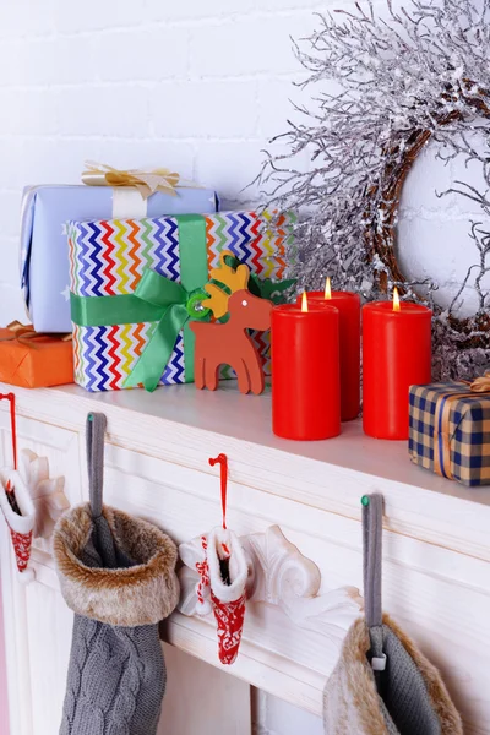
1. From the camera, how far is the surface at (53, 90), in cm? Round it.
207 cm.
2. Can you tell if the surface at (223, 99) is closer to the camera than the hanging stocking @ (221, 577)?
No.
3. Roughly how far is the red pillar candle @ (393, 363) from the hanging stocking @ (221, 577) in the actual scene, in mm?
285 mm.
